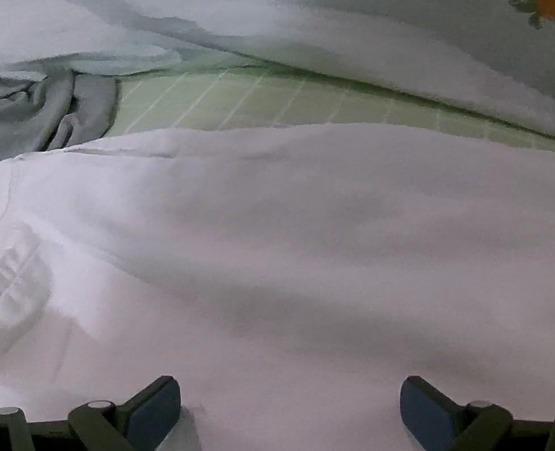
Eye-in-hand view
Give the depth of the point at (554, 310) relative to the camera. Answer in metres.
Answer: ~0.167 m.
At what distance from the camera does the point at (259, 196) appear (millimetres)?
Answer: ~231 mm.
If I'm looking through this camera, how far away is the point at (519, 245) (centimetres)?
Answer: ~19.4 cm.
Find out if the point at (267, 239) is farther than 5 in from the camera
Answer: Yes.
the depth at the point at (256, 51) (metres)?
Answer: ~0.326 m.
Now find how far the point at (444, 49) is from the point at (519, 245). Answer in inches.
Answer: ~6.5 in.
